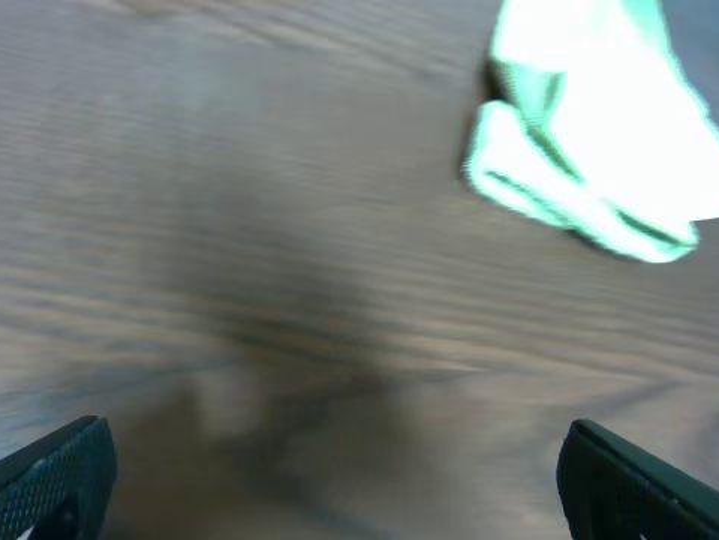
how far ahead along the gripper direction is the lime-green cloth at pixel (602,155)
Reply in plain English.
23.4cm in the pointing direction.
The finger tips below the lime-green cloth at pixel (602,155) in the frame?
Yes.
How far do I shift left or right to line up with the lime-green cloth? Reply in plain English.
Estimate: 17.0cm right.
